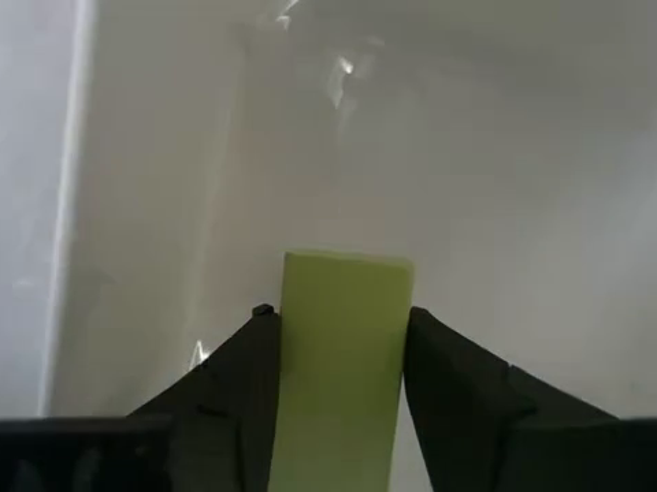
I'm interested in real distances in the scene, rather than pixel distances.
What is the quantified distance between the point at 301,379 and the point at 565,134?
10.6 centimetres

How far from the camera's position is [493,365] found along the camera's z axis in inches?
2.99

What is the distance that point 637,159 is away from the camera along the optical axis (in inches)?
5.59

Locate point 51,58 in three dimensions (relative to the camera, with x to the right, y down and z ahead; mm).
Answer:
(-72, -49, 110)

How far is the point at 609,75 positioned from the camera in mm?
134

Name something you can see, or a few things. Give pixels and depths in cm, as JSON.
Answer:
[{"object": "green block", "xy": [345, 357], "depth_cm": 9.9}]

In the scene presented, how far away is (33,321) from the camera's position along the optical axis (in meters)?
0.126

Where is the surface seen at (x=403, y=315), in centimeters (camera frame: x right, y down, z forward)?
(1.6, 1.5, 9.8)

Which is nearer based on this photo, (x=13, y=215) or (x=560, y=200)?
(x=13, y=215)

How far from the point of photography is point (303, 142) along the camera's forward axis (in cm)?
12.5

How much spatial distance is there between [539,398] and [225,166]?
0.094 metres

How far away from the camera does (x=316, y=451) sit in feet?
0.326

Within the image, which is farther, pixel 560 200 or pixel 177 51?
pixel 560 200

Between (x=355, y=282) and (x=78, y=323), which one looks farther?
(x=78, y=323)

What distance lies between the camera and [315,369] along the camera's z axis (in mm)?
99

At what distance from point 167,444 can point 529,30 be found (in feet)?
0.449

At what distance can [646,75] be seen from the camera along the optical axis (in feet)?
0.443

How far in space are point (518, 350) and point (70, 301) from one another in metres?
0.144
